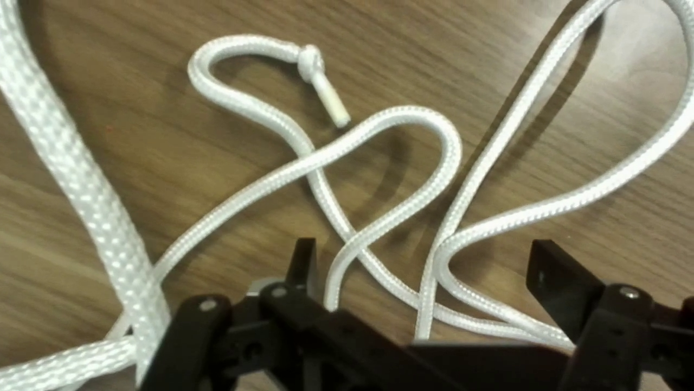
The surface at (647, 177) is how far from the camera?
17.3 cm or so.
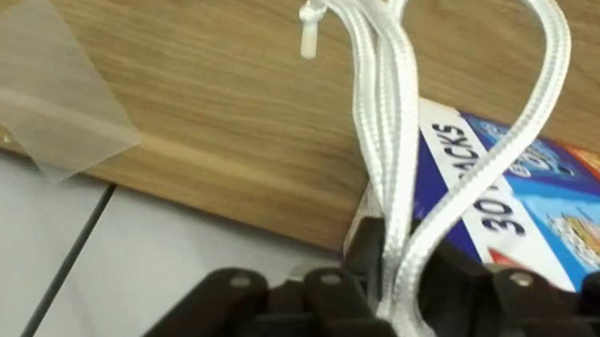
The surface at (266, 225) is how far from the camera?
51.7 cm or so.
